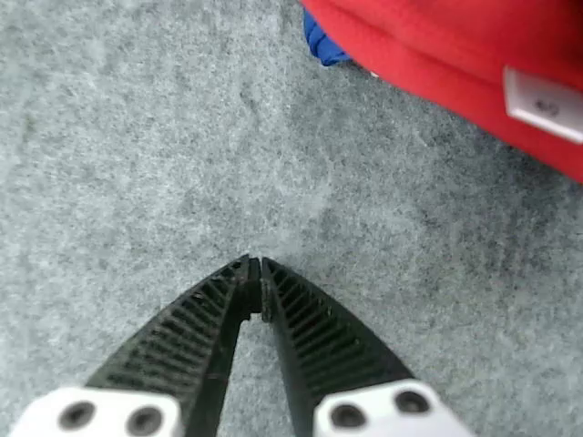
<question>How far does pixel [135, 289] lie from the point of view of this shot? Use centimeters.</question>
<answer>About 16cm.</answer>
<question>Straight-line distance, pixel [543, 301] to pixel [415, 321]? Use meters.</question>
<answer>0.05m or so.</answer>
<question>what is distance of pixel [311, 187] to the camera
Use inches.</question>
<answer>It's 7in away.</answer>
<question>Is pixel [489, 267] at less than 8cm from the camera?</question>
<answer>No</answer>
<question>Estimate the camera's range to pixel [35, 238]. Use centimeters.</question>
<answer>16cm.</answer>
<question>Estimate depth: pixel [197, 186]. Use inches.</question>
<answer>Depth: 6in.</answer>
